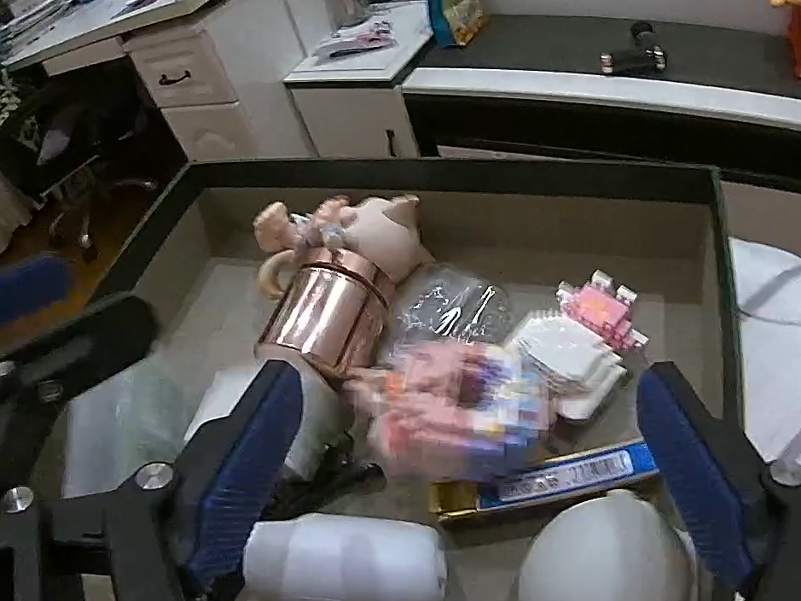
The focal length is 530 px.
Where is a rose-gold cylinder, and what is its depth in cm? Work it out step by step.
Position in the image: (327, 319)
Opposite edges: (285, 293), (381, 336)
Size in pixels = √((381 - 285)² + (336 - 293)²) = 105 px
Physical size ≈ 4.3 cm
Distance = focal length × physical size / size in pixels = 530 × 4.3 / 105 = 21.7 cm
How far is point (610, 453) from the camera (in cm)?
15.9
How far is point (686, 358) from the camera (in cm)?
19.6
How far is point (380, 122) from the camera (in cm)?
112.5
